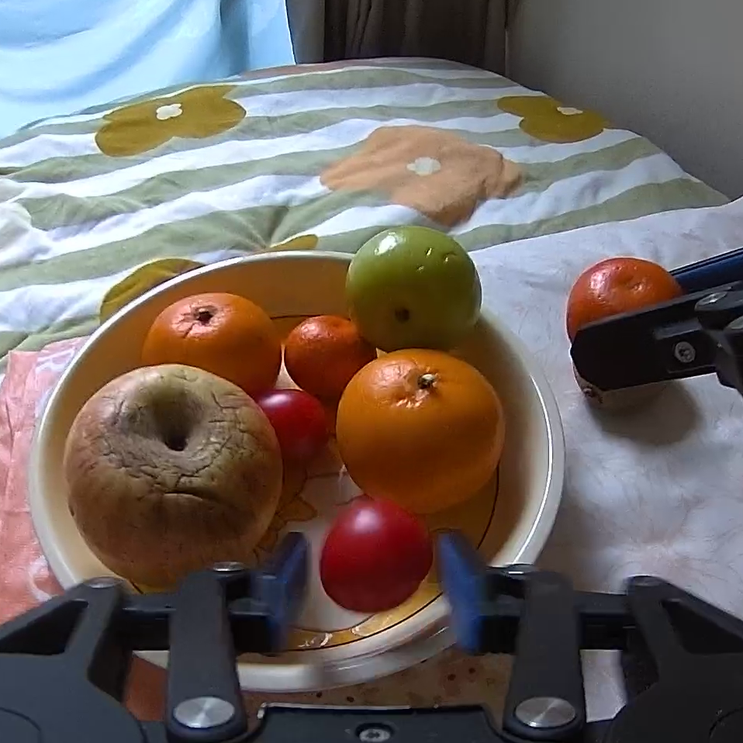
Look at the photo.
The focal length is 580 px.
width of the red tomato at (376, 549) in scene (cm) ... 2.7
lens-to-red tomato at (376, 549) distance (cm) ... 14.2
